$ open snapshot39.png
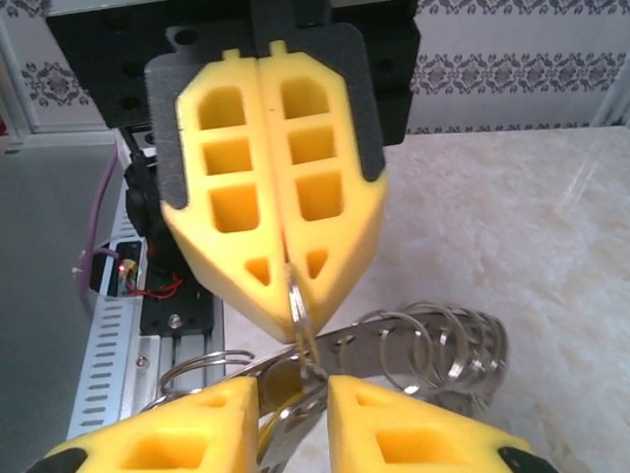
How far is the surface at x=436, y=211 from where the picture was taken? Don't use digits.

twenty-four inches

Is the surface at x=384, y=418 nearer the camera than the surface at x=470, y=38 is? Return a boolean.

true

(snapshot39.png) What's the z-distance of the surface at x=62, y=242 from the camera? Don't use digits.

twenty-one inches

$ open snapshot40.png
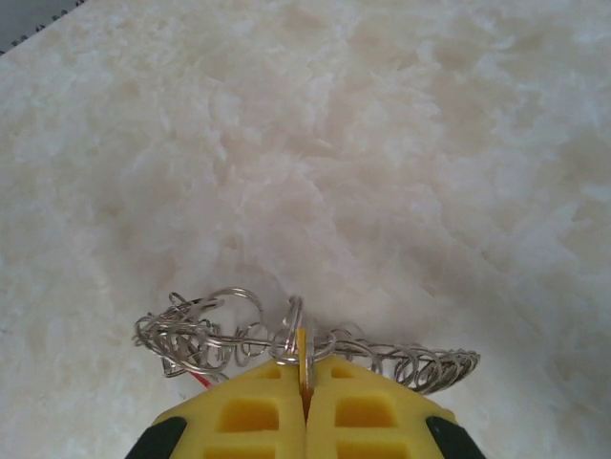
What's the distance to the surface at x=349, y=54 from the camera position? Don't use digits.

thirteen inches

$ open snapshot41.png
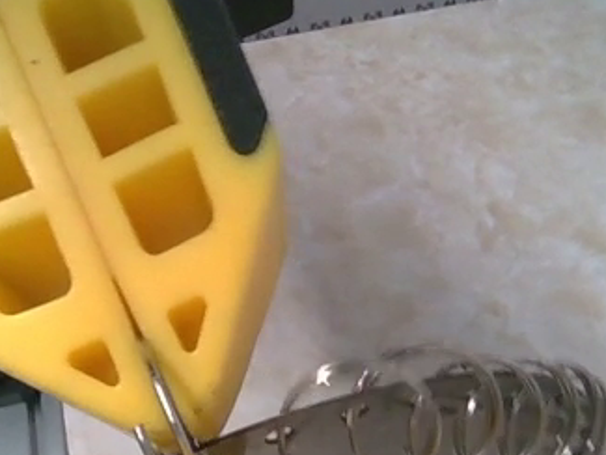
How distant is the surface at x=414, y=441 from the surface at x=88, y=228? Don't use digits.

two inches

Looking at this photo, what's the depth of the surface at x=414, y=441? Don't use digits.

four inches

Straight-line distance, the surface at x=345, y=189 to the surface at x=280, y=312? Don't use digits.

five inches

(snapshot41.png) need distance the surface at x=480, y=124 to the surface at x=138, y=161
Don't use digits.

twenty-one inches

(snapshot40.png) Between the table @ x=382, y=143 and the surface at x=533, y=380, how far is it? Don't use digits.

seven inches

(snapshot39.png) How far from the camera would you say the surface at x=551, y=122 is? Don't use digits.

thirty-five inches

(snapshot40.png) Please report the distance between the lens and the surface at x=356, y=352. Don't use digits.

nine inches

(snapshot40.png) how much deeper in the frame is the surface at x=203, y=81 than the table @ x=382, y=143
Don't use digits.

two inches

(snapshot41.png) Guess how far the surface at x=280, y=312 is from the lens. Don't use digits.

eighteen inches

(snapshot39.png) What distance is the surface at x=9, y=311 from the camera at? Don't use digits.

eighteen inches

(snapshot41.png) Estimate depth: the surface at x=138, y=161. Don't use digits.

three inches

